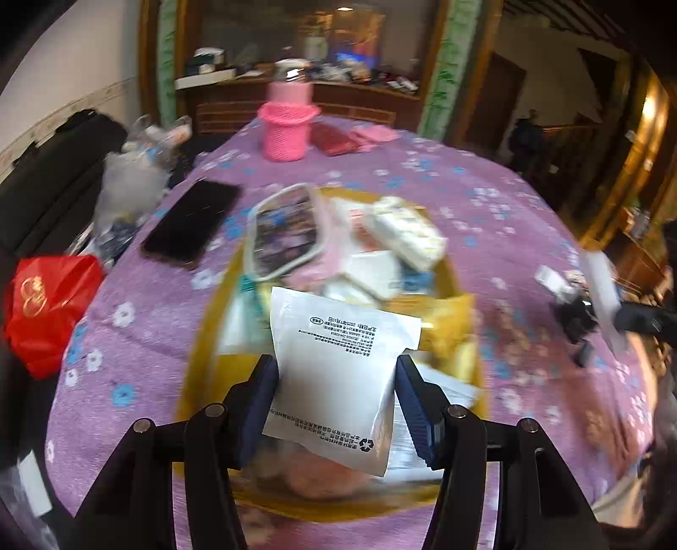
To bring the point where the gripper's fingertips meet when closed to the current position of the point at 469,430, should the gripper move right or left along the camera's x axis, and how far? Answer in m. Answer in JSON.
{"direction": "right", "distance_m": 0.041}

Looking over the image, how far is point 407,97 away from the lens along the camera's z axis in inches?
36.79

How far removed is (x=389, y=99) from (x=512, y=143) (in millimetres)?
2713

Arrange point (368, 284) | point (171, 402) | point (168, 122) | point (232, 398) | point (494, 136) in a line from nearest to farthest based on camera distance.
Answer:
point (232, 398), point (171, 402), point (368, 284), point (168, 122), point (494, 136)

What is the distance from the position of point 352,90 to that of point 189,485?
128.7 cm

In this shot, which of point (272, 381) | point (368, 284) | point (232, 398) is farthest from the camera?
point (368, 284)

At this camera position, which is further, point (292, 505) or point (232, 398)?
point (292, 505)

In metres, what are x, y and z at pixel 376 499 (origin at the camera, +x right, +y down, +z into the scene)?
(0.025, 0.124, 0.117)

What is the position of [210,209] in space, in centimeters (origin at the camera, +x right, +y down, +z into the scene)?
(-15.2, -10.2, 28.3)

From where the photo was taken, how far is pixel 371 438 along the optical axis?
96 millimetres

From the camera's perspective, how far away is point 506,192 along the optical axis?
516 millimetres

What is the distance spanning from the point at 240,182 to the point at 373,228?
0.234 metres

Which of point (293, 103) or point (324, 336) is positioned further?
point (293, 103)

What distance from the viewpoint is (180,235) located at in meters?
0.247

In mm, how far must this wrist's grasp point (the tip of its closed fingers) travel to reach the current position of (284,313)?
35

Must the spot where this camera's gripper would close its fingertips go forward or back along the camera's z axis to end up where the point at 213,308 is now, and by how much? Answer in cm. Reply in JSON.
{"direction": "forward", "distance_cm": 3.9}

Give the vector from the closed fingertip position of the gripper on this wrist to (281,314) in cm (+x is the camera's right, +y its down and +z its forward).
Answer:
(-2.7, -2.3, 0.0)

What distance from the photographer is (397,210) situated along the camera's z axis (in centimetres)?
22.1

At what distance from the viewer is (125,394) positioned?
0.477ft

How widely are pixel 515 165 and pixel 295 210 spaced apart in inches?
142.68

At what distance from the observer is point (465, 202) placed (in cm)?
41.2

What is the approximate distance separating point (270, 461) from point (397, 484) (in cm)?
8.6

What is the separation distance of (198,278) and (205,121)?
1271mm

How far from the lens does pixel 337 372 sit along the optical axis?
4.43 inches

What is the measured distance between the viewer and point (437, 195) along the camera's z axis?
40.4 centimetres

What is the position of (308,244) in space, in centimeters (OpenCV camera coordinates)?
(-1.8, -3.4, 18.1)

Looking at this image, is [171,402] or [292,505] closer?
[292,505]
